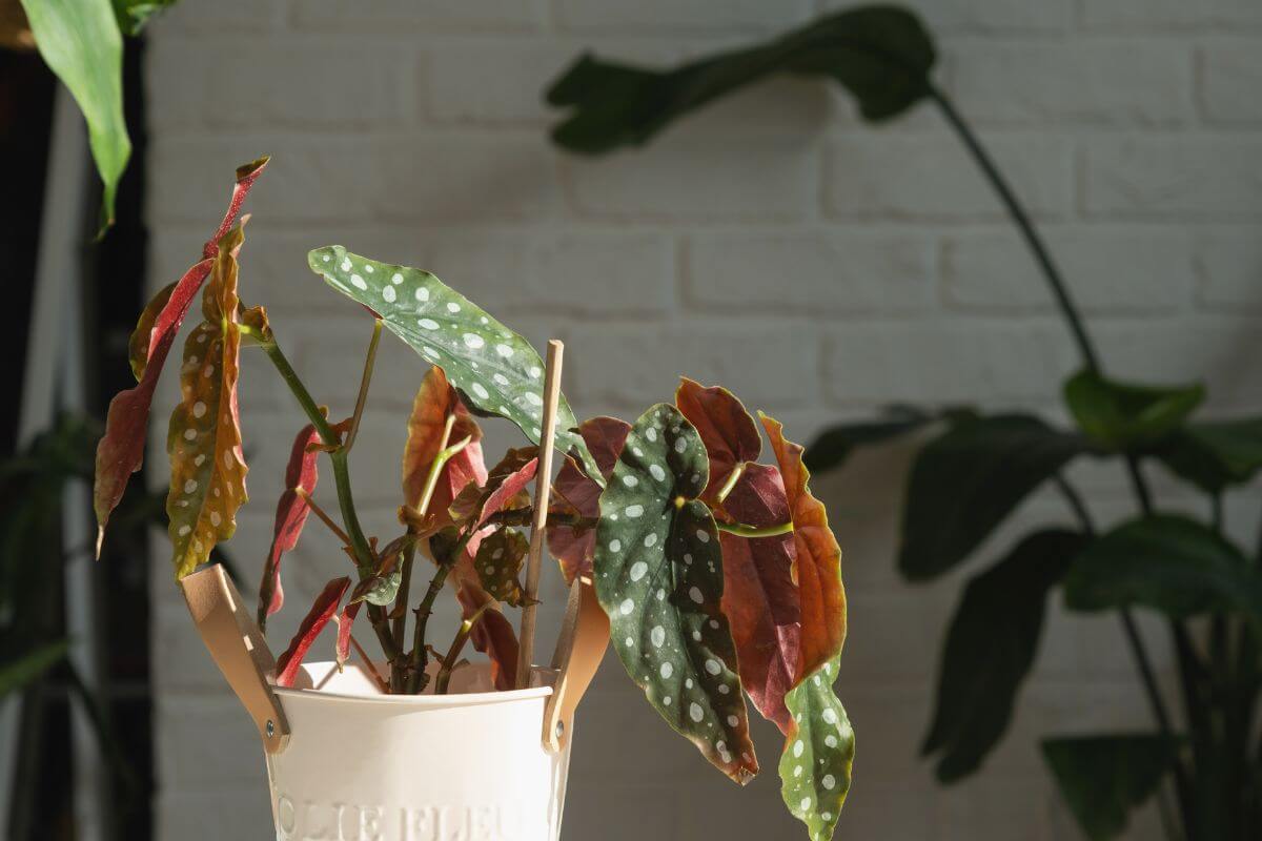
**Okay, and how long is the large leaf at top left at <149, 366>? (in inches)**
7.0 inches

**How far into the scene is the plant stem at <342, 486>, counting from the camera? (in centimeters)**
82.7 centimeters

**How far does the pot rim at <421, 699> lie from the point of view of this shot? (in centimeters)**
78.9 centimeters

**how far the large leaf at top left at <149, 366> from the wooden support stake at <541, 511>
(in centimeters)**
17.8 centimeters

